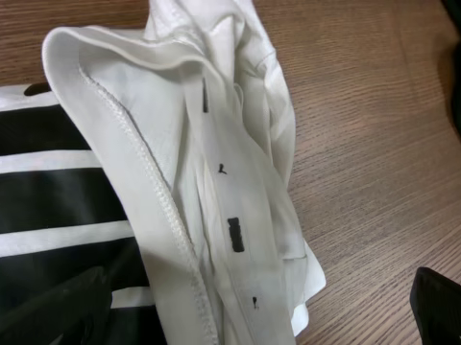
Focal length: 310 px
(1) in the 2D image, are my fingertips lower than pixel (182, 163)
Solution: Yes.
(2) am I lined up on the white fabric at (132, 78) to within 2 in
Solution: No.
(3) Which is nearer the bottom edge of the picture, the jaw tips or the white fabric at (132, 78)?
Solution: The jaw tips.
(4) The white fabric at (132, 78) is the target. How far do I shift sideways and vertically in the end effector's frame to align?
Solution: Left: 2.4 in, up: 1.9 in.
